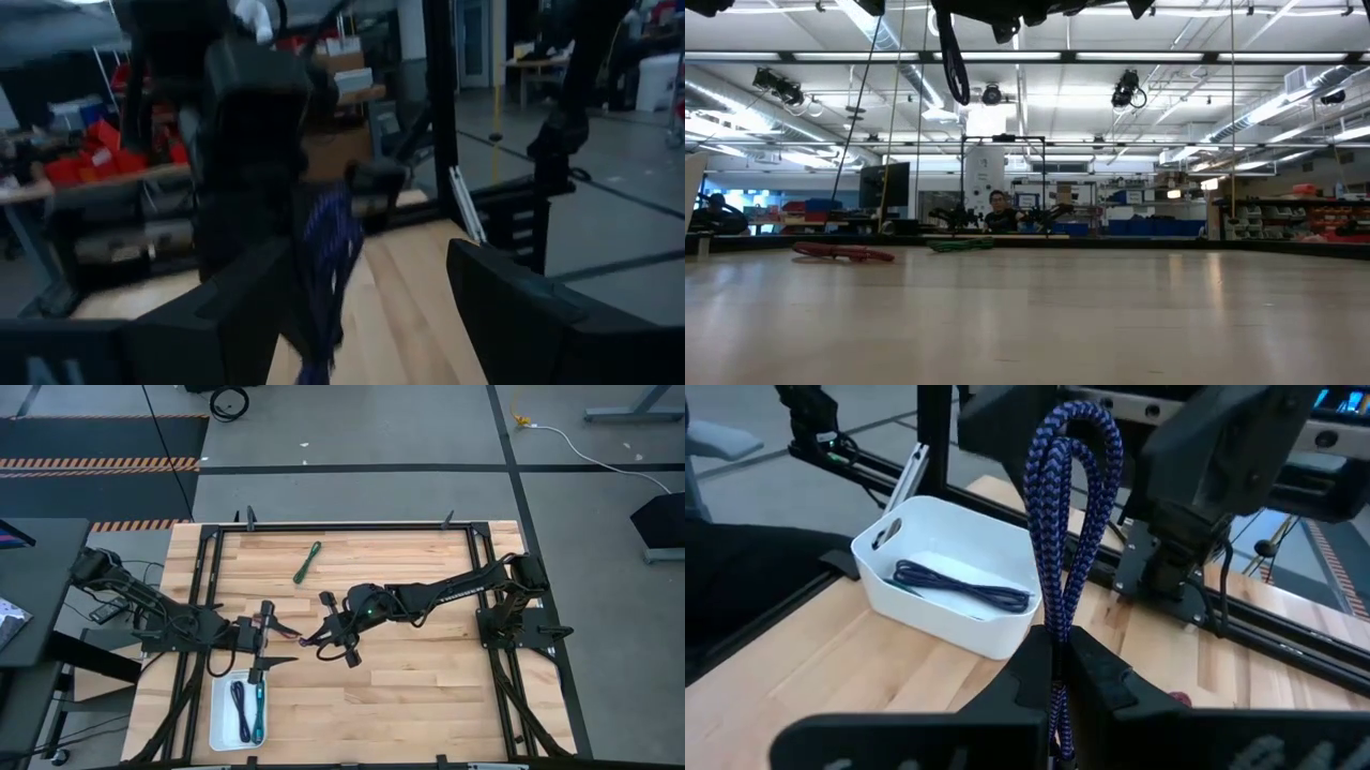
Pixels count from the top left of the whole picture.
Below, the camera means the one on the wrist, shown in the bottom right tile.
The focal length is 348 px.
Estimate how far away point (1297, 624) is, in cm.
48.3
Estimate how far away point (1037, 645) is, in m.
0.089
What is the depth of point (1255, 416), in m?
0.117
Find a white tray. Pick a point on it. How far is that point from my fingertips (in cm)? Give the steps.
Where the fingertips would meet: pixel (1058, 639), depth ~ 10.9 cm
White tray: pixel (899, 545), depth ~ 42.0 cm
Forward = object depth - fingertip depth = 42.0 - 10.9 = 31.1 cm
Right of the fingertips ~ -16.3 cm
Down from the fingertips ~ -6.0 cm
Total distance = sqrt(forward**2 + right**2 + down**2) = sqrt(31.1**2 + (-16.3)**2 + (-6.0)**2) = 35.6 cm
